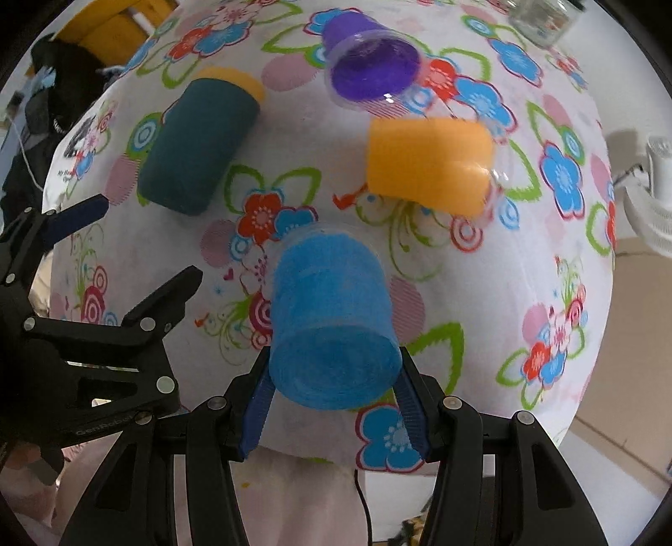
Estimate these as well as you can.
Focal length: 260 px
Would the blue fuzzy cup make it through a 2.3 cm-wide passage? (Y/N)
N

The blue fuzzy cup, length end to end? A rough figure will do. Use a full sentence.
From one end to the other, the blue fuzzy cup is roughly 8 cm.

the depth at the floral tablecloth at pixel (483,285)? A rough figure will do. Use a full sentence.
The camera sees the floral tablecloth at a depth of 18 cm.

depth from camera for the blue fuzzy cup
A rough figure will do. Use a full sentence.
The depth of the blue fuzzy cup is 9 cm.

